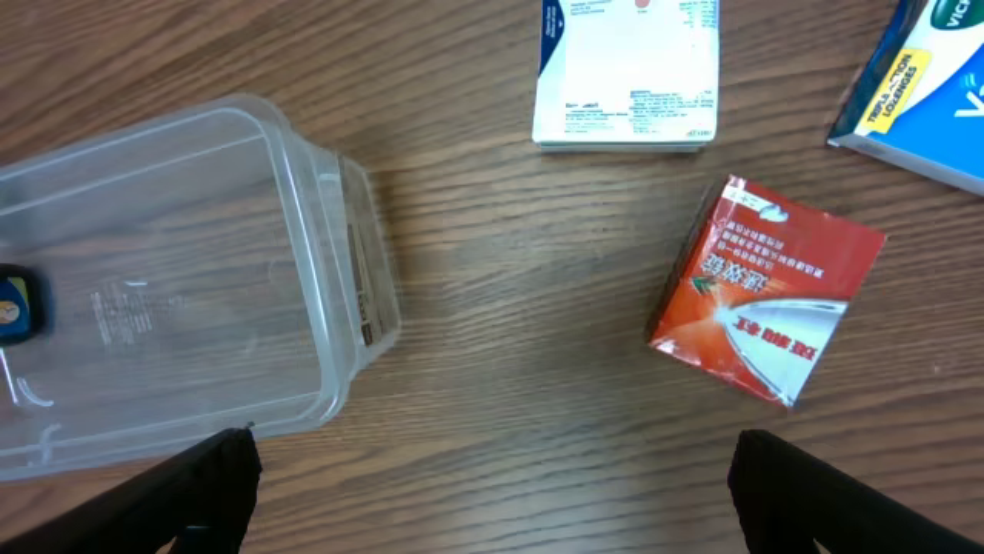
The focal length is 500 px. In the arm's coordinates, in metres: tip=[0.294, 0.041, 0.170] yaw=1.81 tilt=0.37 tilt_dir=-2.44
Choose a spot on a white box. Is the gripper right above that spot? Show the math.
White box: at (626, 85)
Going straight down, the gripper lands at: (545, 307)
Gap right in the picture ≈ 0.036 m
Gap up in the picture ≈ 0.105 m
Picture right, in the arm's axes = (cos(yaw), sin(yaw)) = (cos(1.81), sin(1.81)) = (-0.237, 0.972)
Picture up, in the arm's axes = (-sin(yaw), cos(yaw)) = (-0.972, -0.237)
Move = gap right × picture right + gap up × picture up = 0.036 × (-0.237, 0.972) + 0.105 × (-0.972, -0.237) = (-0.111, 0.010) m
Target = tip + move = (0.294, 0.041) + (-0.111, 0.010) = (0.183, 0.051) m
Distance to move = √((-0.111)² + 0.010²) = 0.111 m
Lined up (within 0.02 m)? 0.111 ≥ 0.02, so no
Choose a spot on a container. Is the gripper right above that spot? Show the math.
Container: at (189, 225)
Going straight down, the gripper lands at: (545, 307)
Gap right in the picture ≈ -0.224 m
Gap up in the picture ≈ 0.043 m
Picture right, in the arm's axes = (cos(yaw), sin(yaw)) = (cos(1.81), sin(1.81)) = (-0.237, 0.972)
Picture up, in the arm's axes = (-sin(yaw), cos(yaw)) = (-0.972, -0.237)
Move = gap right × picture right + gap up × picture up = -0.224 × (-0.237, 0.972) + 0.043 × (-0.972, -0.237) = (0.011, -0.228) m
Target = tip + move = (0.294, 0.041) + (0.011, -0.228) = (0.305, -0.187) m
Distance to move = √(0.011² + (-0.228)²) = 0.228 m
Lined up (within 0.02 m)? 0.228 ≥ 0.02, so no
